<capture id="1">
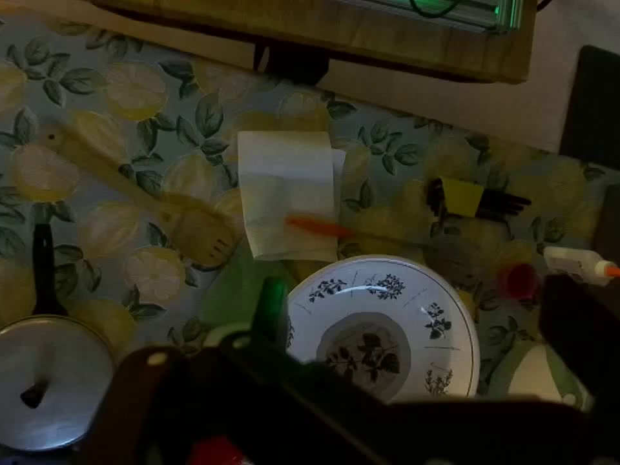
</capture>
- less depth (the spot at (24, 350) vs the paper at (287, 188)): the spot at (24, 350)
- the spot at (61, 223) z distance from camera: 0.617 m
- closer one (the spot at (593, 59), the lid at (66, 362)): the lid at (66, 362)
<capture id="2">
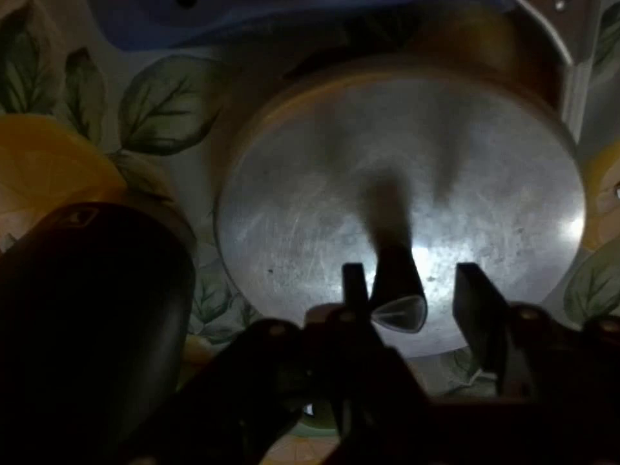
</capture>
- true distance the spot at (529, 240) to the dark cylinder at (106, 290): 0.157 m
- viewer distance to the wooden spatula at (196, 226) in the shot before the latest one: 0.649 m
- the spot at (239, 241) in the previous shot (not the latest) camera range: 0.662 m
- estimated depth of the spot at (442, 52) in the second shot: 0.183 m
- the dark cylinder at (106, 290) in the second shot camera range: 0.164 m
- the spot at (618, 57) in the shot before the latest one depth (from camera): 1.572 m
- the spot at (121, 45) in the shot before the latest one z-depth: 0.616 m
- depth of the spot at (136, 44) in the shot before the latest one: 0.621 m
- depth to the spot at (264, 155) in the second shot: 0.166 m
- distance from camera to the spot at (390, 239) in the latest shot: 0.181 m
